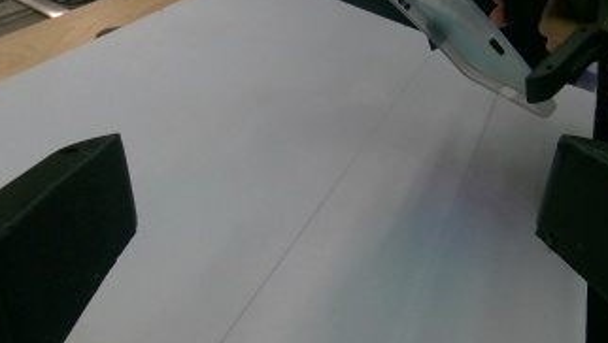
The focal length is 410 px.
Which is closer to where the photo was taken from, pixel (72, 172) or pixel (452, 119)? pixel (72, 172)
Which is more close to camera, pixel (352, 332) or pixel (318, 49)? pixel (352, 332)
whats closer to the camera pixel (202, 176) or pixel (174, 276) pixel (174, 276)
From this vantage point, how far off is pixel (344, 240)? about 297 mm
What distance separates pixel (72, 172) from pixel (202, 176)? about 253 mm
